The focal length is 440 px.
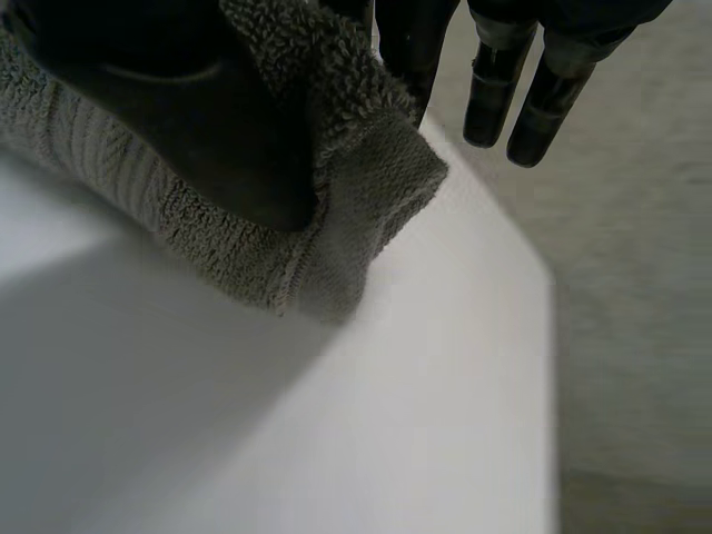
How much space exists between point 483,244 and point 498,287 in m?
0.066

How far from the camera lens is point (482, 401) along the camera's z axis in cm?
33.6

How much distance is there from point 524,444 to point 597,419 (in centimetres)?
46.8

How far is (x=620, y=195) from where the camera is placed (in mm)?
585

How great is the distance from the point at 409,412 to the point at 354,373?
50 millimetres

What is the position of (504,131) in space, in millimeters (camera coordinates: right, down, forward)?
(213, -184, 610)

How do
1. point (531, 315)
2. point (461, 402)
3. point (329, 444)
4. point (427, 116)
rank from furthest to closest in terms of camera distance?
point (427, 116) > point (531, 315) > point (461, 402) > point (329, 444)

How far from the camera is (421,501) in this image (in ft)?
0.843

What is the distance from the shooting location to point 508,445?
0.341 metres

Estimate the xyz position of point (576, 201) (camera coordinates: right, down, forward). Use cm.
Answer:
(31.4, -8.6, 60.9)

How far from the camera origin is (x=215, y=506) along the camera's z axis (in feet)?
0.581

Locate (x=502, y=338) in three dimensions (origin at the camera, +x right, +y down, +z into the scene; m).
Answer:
(0.137, 0.069, 0.400)

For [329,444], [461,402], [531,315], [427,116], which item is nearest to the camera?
[329,444]

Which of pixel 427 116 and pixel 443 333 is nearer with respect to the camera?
pixel 443 333

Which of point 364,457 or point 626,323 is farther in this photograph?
point 626,323

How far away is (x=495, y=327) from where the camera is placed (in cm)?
40.0

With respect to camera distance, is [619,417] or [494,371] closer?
[494,371]

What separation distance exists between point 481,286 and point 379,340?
179 millimetres

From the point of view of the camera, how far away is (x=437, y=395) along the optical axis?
30.2 centimetres

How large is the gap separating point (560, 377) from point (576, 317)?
117mm

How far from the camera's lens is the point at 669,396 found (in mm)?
663

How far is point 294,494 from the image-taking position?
8.00 inches

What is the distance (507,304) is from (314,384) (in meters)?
0.285
